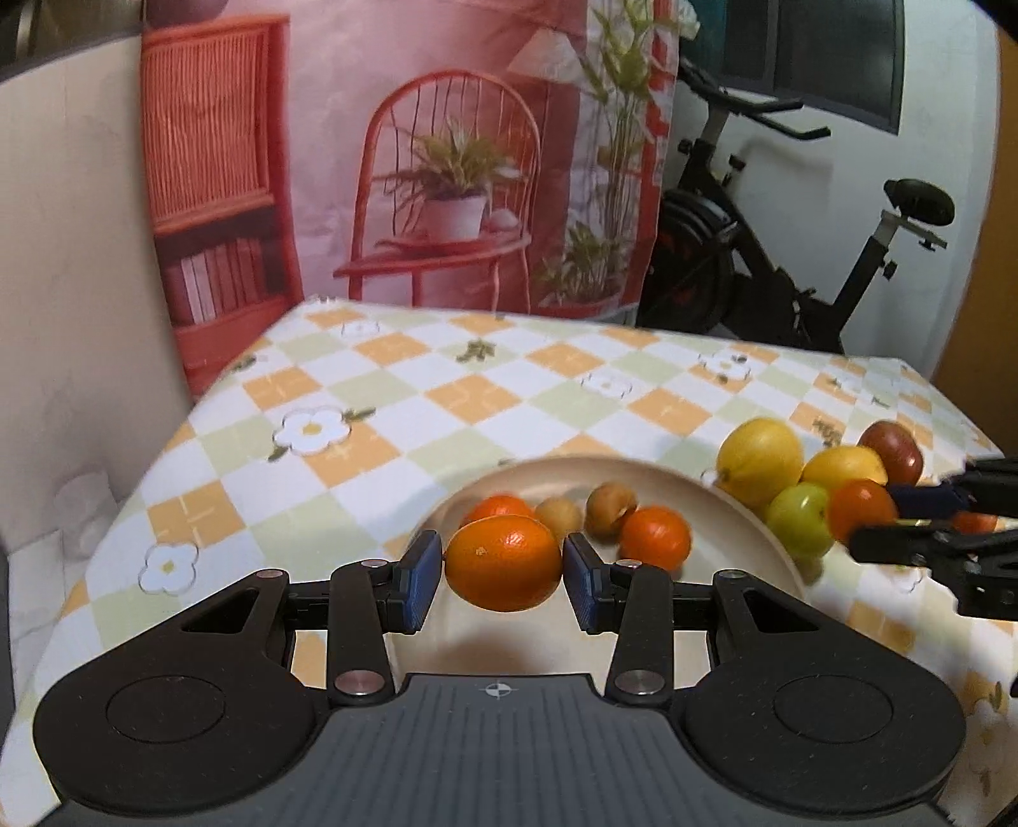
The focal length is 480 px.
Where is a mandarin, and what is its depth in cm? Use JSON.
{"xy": [504, 562], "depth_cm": 13.9}
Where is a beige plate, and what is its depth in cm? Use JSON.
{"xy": [732, 516], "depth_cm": 24.0}
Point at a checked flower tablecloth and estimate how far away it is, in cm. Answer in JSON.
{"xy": [446, 395], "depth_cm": 36.7}
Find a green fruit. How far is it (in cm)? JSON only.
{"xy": [799, 519], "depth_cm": 22.2}
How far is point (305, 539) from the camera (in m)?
0.24
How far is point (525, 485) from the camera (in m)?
0.26
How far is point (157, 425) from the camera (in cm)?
85.7
